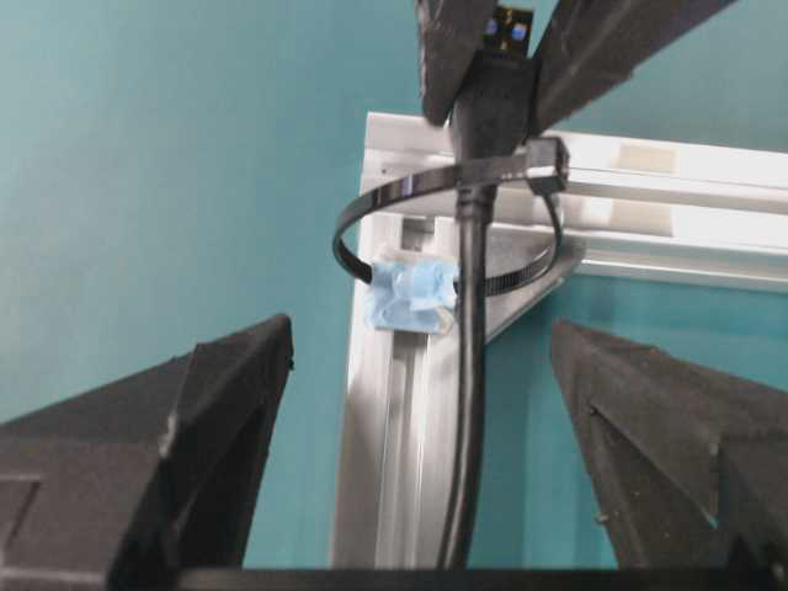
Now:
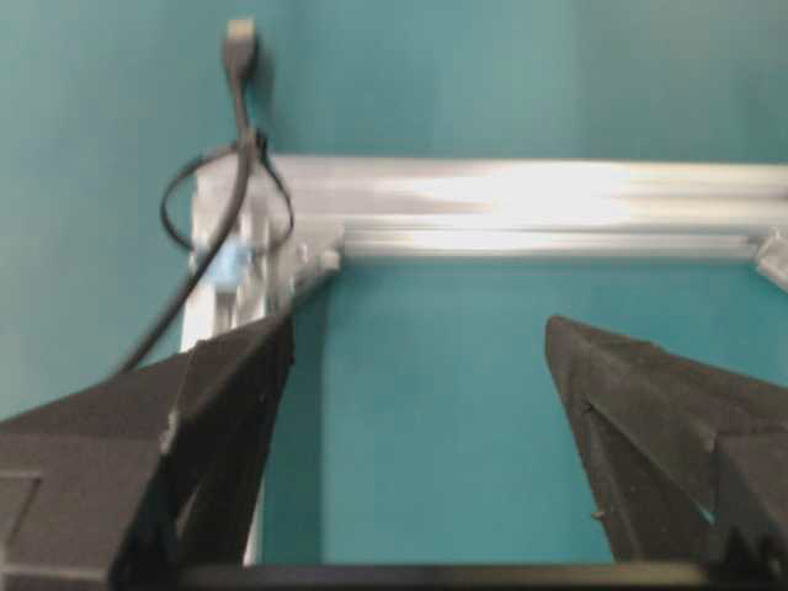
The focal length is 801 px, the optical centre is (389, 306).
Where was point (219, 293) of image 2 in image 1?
[398, 343]
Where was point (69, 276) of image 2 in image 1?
[161, 269]
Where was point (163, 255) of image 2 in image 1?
[298, 246]
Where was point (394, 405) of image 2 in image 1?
hidden
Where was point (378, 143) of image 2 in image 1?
[621, 87]
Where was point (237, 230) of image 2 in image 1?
[429, 242]
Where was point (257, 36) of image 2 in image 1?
out of view
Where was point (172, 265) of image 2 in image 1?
[312, 263]
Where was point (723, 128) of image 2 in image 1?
out of view
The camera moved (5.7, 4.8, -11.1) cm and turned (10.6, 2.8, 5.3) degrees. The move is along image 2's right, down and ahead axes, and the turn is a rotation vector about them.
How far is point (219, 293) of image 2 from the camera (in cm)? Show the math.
In image 1: (398, 343)
Lens distortion: small
Corrected for the turn = (398, 343) rotated by (-10.6, -2.8, -5.3) degrees = (369, 495)
Shift in y = 495 − 293 = 202 px
Pixels from centre = 495 − 306 = 189 px
Depth = (focal length × move down − pixels from centre × move ahead) / shift = (801 × 4.8 − 189 × (-11.1)) / 202 = (3844.8 − (-2097.9)) / 202 = 5942.7 / 202 = 29.4 cm
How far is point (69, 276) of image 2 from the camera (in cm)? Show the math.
In image 1: (161, 269)
Lens distortion: small
Corrected for the turn = (161, 269) rotated by (-10.6, -2.8, -5.3) degrees = (120, 442)
Shift in y = 442 − 276 = 166 px
Pixels from centre = 442 − 306 = 136 px
Depth = (focal length × move down − pixels from centre × move ahead) / shift = (801 × 4.8 − 136 × (-11.1)) / 166 = (3844.8 − (-1509.6)) / 166 = 5354.4 / 166 = 32.3 cm
